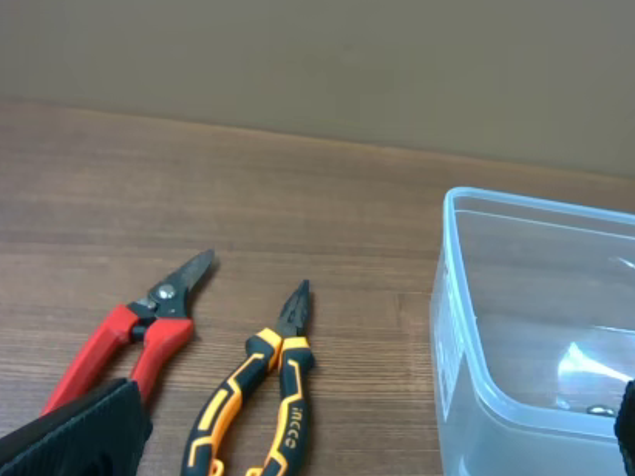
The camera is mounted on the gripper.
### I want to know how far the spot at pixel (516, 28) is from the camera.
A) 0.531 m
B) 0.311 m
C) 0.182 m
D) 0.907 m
A

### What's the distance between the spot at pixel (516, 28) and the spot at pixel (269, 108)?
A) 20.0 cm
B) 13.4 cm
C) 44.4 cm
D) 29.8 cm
D

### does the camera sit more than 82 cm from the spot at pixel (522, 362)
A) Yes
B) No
B

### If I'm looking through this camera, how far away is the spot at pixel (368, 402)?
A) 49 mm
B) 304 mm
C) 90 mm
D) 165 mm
B

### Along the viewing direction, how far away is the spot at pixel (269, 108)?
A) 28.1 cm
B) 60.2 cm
B

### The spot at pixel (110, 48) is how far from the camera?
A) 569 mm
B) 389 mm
A

